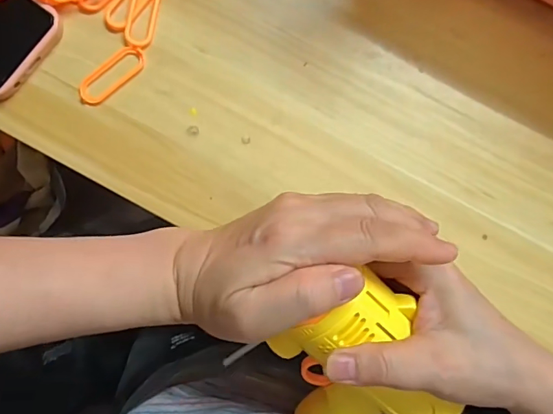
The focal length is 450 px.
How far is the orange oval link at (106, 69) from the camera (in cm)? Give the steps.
Endpoints: (80, 100), (142, 50)
Physical span ≈ 5.8 cm
Apparent span = √((142 − 80)² + (100 − 50)²) = 80 px
Distance from the camera = focal length × physical span / apparent span = 450 × 5.8 / 80 = 32.6 cm
